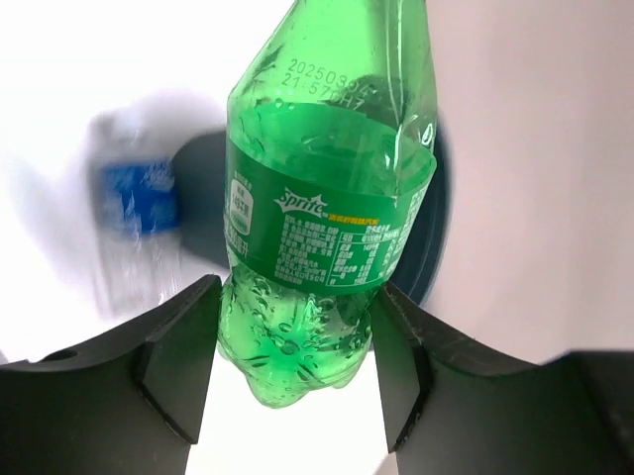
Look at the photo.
The axial distance from the jaws to the green bottle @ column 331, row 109 is 0.9 centimetres.
Laterally, the green bottle lies away from the gripper tips by 1.1 centimetres right.
